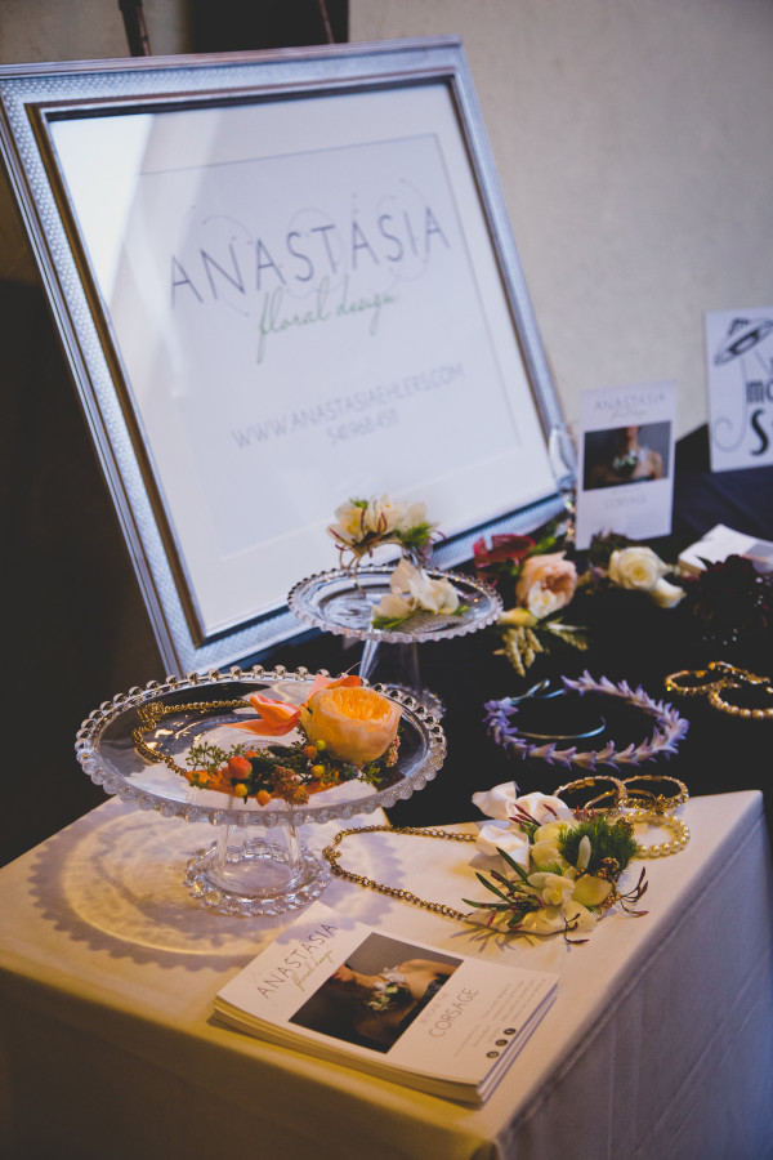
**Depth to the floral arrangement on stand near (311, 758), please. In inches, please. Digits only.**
32

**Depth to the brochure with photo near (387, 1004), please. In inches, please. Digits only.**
30

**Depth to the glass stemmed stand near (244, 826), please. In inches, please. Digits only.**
33

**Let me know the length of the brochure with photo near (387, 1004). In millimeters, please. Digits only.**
145

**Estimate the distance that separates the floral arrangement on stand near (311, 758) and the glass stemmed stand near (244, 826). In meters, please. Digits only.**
0.06

